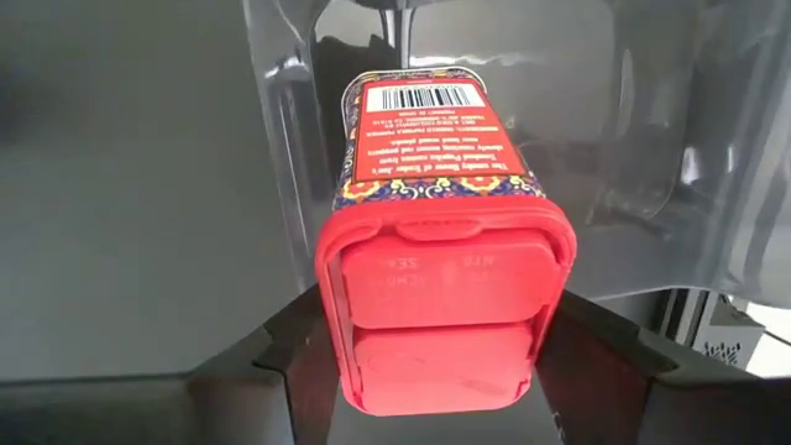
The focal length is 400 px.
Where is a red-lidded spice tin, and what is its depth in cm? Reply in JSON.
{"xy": [446, 252], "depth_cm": 7.1}
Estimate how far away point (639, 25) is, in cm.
18.3
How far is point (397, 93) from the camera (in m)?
0.111
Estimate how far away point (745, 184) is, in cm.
17.2
